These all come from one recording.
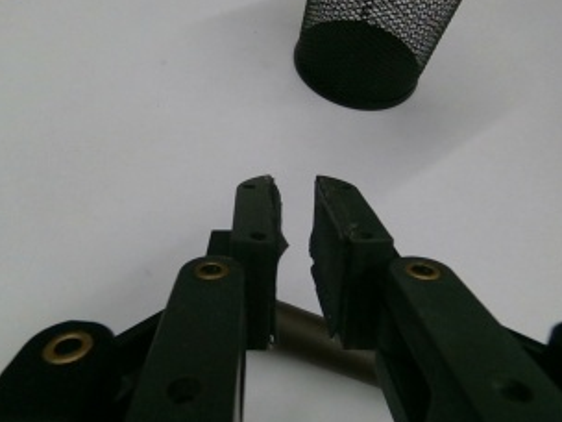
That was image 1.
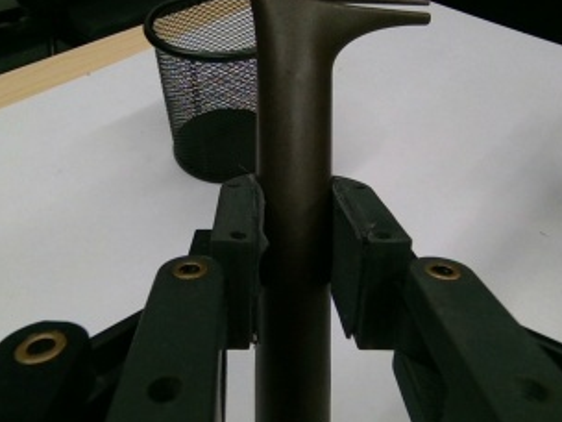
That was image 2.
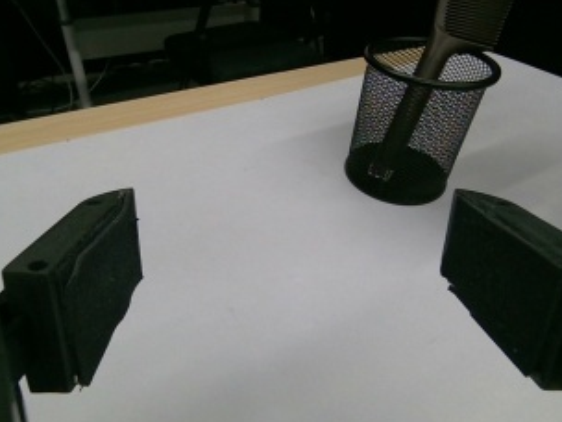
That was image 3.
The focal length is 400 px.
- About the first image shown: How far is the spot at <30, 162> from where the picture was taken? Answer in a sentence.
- In camera coordinates, the spot at <30, 162> has a depth of 19.7 cm.
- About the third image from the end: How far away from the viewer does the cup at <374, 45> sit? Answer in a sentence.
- Along the camera's viewing axis, the cup at <374, 45> is 21.4 cm out.
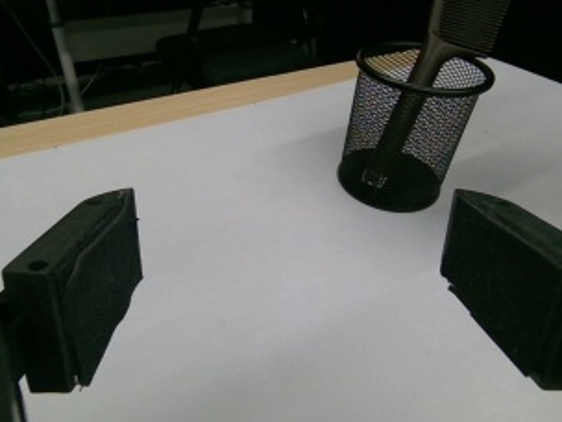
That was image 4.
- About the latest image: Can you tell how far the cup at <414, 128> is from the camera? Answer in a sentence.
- Looking through the camera, the cup at <414, 128> is about 26.5 cm away.
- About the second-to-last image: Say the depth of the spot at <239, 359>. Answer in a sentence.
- The z-distance from the camera to the spot at <239, 359> is 20.5 cm.
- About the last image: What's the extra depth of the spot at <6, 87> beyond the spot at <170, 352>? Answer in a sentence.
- Relative to the spot at <170, 352>, the spot at <6, 87> is further back by 112.4 cm.
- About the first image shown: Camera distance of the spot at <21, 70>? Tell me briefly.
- The scene depth at the spot at <21, 70> is 22.7 cm.
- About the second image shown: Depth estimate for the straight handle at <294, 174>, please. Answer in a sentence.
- The estimated depth of the straight handle at <294, 174> from the camera is 8.5 cm.
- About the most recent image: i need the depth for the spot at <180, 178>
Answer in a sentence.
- As far as I can tell, the spot at <180, 178> is 32.1 cm from the camera.
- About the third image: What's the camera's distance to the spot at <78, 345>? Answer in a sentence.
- The spot at <78, 345> lies at roughly 7.2 cm from the camera.
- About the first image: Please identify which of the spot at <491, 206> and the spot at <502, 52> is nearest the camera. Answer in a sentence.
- Between the spot at <491, 206> and the spot at <502, 52>, the one closer to the camera is the spot at <491, 206>.
